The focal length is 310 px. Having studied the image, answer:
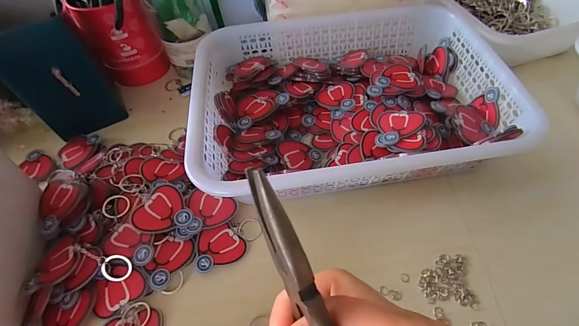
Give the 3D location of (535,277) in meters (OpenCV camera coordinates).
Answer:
(0.244, 0.114, 0.294)

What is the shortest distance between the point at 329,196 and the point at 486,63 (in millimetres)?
249

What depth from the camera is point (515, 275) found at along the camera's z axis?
0.960 feet

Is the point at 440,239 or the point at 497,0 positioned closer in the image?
the point at 440,239

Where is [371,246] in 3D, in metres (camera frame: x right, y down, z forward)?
(0.084, 0.085, 0.313)

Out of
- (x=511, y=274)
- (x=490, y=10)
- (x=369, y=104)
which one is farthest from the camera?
(x=490, y=10)

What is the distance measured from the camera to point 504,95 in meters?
0.33

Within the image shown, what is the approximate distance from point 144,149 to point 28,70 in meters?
0.15

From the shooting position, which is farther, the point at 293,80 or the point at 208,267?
the point at 293,80

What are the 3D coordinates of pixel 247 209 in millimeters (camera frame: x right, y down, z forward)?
(-45, 51, 351)

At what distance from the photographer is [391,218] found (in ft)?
1.06

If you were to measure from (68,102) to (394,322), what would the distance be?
466 mm

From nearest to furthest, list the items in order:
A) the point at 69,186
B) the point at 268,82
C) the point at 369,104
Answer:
the point at 69,186
the point at 369,104
the point at 268,82

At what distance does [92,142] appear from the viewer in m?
0.42

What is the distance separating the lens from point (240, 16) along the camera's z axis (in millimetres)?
481

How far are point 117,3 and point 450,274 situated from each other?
0.46 m

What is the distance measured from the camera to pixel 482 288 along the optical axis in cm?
28.4

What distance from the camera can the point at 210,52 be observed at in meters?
0.41

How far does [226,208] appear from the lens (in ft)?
1.11

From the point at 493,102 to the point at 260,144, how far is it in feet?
0.91

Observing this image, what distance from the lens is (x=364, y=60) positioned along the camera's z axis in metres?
0.42

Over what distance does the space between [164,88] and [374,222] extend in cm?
37.0

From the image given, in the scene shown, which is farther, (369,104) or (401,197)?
(369,104)
